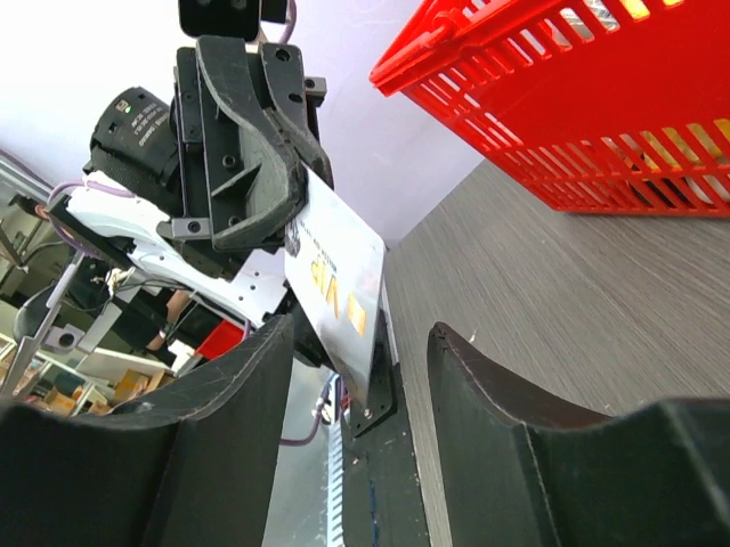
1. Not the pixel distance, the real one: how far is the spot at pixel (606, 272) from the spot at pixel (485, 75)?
Approx. 195 millimeters.
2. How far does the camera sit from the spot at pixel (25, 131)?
Approx. 699 millimeters.
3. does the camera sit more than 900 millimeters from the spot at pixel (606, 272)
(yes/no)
No.
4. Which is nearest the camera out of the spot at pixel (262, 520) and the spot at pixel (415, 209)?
The spot at pixel (262, 520).
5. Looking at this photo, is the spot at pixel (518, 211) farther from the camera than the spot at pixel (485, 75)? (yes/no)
Yes.
